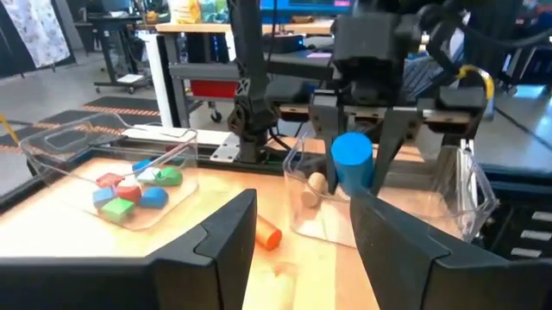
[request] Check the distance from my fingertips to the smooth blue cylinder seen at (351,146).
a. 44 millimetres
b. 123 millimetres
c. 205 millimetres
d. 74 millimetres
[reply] b. 123 millimetres
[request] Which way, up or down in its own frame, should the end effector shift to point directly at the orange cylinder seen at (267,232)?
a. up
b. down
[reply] b. down
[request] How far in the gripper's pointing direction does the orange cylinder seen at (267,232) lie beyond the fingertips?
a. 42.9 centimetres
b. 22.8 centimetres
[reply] b. 22.8 centimetres
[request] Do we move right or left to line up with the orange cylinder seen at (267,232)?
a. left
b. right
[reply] a. left
